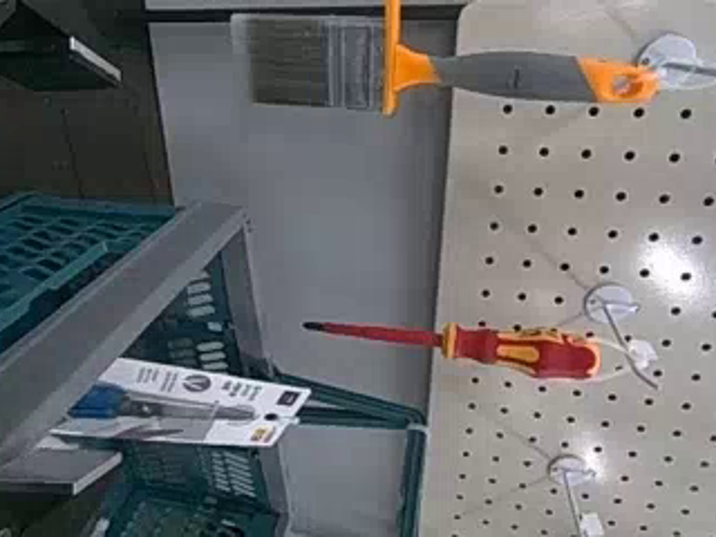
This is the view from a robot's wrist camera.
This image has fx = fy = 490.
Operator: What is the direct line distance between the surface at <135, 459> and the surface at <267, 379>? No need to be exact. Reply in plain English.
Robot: The actual distance between the surface at <135, 459> and the surface at <267, 379> is close to 0.19 m.
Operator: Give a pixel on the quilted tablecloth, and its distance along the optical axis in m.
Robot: This photo doesn't show any quilted tablecloth.
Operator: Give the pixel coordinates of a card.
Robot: <195, 399>
